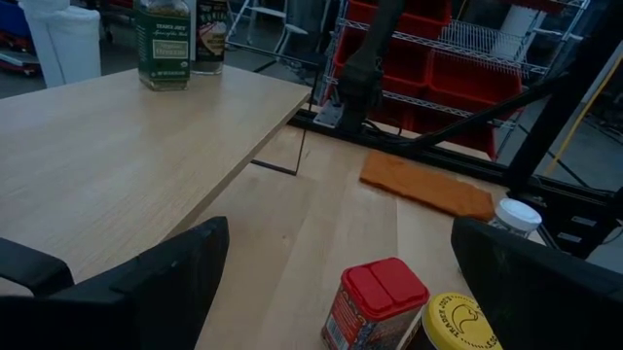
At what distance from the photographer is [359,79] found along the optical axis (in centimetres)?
61.3

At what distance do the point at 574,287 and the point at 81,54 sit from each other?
9.609 feet

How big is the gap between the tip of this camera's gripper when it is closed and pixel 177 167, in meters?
0.152

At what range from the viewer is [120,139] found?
23.2 cm

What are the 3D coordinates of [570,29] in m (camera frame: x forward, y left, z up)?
(2.309, -1.904, 1.100)

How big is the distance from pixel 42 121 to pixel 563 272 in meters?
0.311

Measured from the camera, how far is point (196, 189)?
201mm

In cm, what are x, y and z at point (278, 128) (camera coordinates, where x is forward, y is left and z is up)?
(32.4, 3.6, 5.1)

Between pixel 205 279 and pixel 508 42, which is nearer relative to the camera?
pixel 205 279

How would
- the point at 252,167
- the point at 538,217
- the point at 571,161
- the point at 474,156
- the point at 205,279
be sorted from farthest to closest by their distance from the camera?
1. the point at 571,161
2. the point at 474,156
3. the point at 252,167
4. the point at 538,217
5. the point at 205,279

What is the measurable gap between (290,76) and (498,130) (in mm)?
2157

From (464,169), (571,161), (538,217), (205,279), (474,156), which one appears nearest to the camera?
(205,279)

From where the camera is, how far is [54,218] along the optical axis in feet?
0.511

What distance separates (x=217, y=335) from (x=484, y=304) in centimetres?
24.5

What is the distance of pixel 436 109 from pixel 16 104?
202.2 centimetres

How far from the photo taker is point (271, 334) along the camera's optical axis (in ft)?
0.925

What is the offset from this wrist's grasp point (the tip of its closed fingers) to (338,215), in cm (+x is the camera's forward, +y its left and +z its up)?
(35.0, -2.6, -3.5)

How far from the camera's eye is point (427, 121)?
2.040m

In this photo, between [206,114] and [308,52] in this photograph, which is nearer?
[206,114]

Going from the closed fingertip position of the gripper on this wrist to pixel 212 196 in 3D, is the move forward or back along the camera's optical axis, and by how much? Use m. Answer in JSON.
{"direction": "forward", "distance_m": 0.098}

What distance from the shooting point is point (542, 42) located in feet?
8.182

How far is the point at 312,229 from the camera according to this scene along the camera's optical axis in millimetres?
420

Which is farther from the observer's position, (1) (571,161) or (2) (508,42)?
(1) (571,161)

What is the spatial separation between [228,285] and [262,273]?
38 mm

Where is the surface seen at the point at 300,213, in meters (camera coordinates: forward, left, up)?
(0.444, 0.019, -0.050)

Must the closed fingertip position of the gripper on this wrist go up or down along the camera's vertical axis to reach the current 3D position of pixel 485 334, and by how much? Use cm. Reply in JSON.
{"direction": "down", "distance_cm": 7.8}

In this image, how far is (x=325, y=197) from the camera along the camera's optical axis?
49.1cm
